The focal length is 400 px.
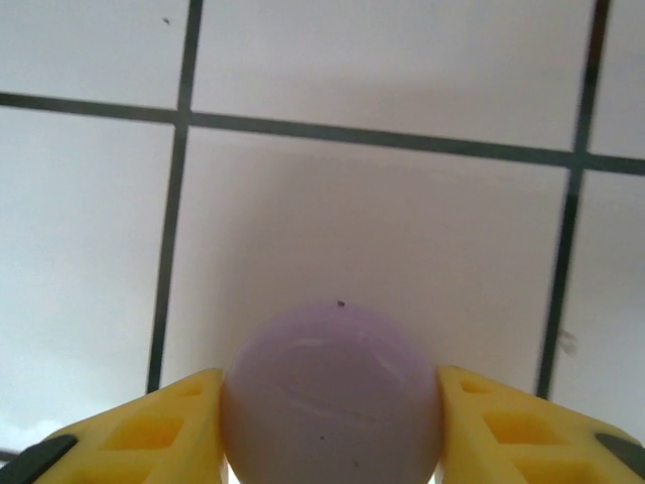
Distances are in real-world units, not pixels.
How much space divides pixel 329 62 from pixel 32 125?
0.272ft

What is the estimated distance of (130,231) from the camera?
107 mm

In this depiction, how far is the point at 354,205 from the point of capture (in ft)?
0.330

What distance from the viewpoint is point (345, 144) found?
0.100 metres

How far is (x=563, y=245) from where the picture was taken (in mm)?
96

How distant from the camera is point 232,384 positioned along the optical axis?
82mm

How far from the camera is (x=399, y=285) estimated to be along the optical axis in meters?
0.100

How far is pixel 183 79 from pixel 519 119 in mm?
86

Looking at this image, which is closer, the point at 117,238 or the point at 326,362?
the point at 326,362

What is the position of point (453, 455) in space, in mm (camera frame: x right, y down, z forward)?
(21, 33, 63)

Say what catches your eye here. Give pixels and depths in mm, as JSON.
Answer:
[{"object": "lilac rounded case", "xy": [333, 393], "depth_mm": 82}]

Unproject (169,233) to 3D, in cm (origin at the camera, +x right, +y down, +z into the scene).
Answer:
(-4.1, -0.3, 10.6)

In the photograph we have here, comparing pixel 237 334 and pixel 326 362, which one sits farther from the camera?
pixel 237 334

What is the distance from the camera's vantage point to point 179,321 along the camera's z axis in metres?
0.106

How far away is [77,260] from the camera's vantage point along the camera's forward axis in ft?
0.357

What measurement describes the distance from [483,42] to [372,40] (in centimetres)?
2.7

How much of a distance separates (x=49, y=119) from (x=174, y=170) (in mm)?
39
